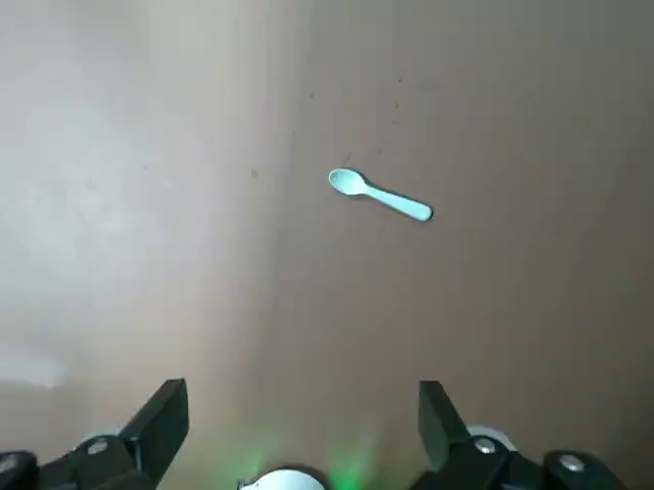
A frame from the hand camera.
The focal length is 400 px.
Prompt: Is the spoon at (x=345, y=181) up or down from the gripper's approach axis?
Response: Up

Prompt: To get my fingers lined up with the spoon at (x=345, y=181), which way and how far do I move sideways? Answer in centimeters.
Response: 3.2 cm to the right

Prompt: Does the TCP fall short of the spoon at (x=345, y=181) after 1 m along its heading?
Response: No

